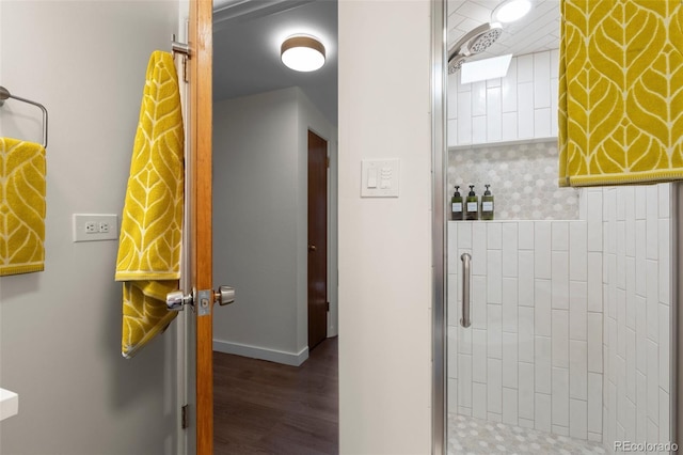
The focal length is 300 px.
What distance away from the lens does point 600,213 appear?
128cm

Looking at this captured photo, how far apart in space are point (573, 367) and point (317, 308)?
2.04m

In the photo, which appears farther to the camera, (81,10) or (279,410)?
(279,410)

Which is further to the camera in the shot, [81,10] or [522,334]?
[522,334]

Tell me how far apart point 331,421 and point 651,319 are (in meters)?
1.58

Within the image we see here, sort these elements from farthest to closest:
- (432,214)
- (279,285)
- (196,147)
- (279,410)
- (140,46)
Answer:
(279,285) → (279,410) → (140,46) → (432,214) → (196,147)

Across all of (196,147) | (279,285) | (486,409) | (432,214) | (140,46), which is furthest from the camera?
(279,285)

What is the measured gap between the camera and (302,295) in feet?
8.64

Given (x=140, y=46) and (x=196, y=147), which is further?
(x=140, y=46)

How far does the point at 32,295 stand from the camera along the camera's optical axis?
908 mm

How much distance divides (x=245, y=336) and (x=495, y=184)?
237 centimetres

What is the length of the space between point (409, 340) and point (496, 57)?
1302 mm

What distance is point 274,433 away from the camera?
1.69 metres

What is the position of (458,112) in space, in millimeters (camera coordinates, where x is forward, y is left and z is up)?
(1292, -495, 486)

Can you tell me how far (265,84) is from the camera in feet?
8.36

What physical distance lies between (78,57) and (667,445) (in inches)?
82.4

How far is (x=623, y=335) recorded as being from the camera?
116 cm

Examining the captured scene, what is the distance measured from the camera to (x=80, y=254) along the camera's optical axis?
1032 millimetres

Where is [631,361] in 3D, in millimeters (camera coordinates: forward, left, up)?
(1084, -1030, -476)

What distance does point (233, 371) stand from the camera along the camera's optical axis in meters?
2.44

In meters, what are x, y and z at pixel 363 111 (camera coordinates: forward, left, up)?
(0.97, -0.07, 0.37)

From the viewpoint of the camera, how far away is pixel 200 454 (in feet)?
2.33

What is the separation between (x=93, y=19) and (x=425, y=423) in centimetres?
171
